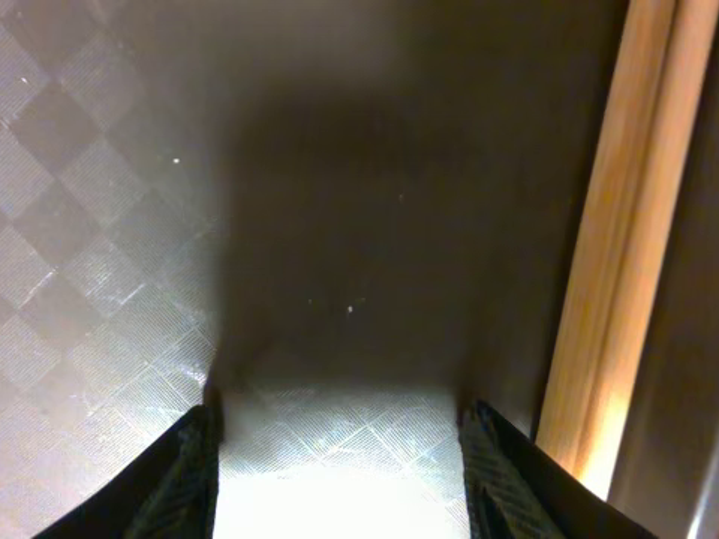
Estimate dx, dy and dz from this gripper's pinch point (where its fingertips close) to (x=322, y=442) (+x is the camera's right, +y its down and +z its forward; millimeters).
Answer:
(-4, 1, 3)

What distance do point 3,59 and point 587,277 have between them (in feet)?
0.366

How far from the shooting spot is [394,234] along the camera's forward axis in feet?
0.294

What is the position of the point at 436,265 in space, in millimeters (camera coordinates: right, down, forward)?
(14, -1, 91)

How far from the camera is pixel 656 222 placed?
0.284ft

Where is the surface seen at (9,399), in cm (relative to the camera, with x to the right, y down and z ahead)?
(-7.1, 2.6, 9.6)

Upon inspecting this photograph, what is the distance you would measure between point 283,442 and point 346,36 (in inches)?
3.06

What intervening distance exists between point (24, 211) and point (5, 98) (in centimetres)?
2.0

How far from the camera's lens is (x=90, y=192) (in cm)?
8.7

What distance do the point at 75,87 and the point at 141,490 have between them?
0.223 feet

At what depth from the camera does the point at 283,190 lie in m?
0.088

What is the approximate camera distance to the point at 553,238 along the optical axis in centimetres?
9.0

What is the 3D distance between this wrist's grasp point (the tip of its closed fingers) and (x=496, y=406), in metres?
0.031

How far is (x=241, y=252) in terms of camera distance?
0.090 m

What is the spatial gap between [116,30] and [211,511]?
0.302 ft

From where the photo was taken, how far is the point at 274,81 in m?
0.084

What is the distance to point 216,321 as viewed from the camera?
0.093 metres

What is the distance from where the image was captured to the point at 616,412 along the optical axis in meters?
0.093

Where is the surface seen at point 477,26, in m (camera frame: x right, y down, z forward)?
(0.020, -0.041, 0.082)

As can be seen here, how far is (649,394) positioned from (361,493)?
0.060 metres

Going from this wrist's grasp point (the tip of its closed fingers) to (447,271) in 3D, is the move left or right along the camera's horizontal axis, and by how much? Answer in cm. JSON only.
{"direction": "right", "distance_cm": 1.9}
